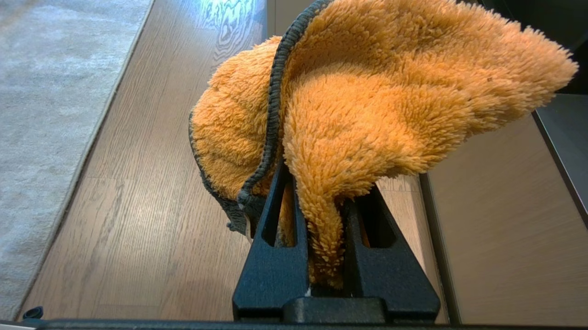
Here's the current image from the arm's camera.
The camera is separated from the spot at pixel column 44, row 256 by 0.659 m.
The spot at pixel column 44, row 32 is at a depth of 1.005 m.
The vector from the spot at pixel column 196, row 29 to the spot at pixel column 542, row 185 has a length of 1.110 m.
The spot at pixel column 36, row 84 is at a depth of 0.894 m.
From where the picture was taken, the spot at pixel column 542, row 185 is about 0.432 m away.
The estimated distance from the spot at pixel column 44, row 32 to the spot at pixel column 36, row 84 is 0.247 m.
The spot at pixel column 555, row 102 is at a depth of 0.462 m.
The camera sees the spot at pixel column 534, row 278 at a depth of 0.435 m.
